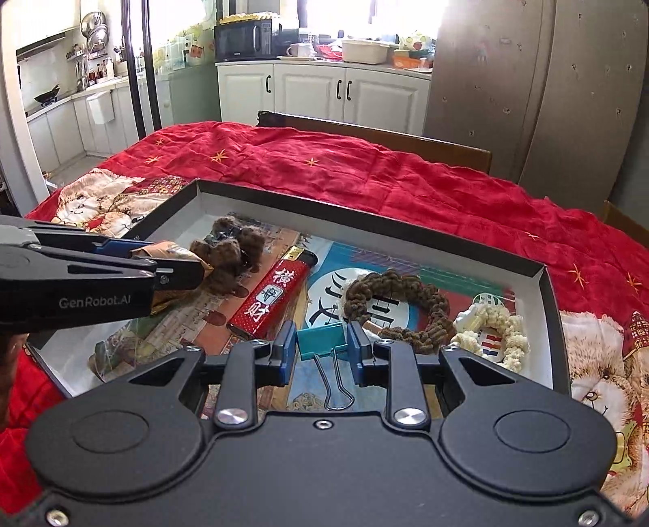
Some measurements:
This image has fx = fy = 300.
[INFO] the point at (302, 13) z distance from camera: 63.7 in
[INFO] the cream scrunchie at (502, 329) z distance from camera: 6.7 in
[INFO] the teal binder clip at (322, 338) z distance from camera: 5.2 in
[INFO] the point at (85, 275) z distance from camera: 3.4 in
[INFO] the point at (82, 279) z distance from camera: 3.3 in
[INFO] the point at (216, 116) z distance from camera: 78.4 in
